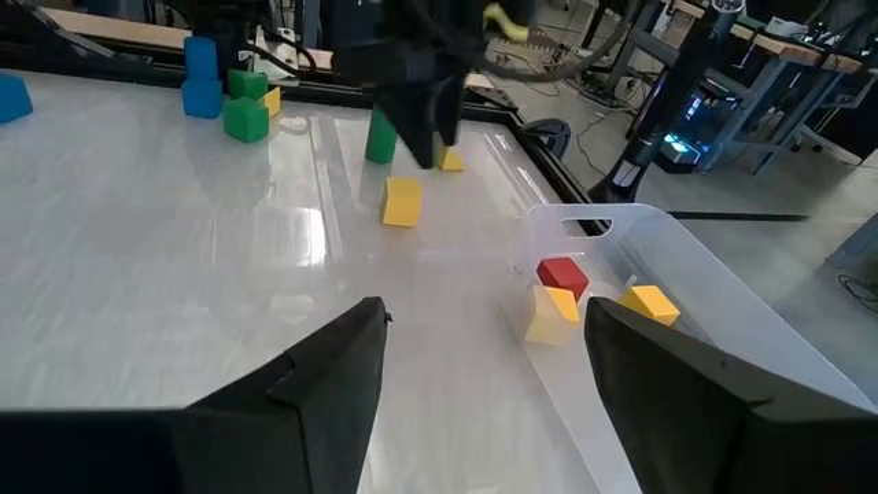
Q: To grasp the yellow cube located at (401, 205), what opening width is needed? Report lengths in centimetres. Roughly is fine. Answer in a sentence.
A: The breadth of the yellow cube located at (401, 205) is about 3 centimetres.
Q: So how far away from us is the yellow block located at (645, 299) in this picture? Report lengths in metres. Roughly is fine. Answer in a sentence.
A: The yellow block located at (645, 299) is at a depth of 0.35 metres.
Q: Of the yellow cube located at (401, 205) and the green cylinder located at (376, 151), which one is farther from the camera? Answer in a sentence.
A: From the camera's viewpoint, the farther of the green cylinder located at (376, 151) and the yellow cube located at (401, 205) is the green cylinder.
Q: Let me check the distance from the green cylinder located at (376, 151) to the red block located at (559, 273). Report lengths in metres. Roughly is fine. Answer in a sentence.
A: The red block located at (559, 273) lies at a distance from the green cylinder located at (376, 151) of about 0.23 metres.
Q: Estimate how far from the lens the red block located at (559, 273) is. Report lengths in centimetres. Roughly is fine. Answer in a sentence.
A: The red block located at (559, 273) appears at a camera distance of 35 centimetres.
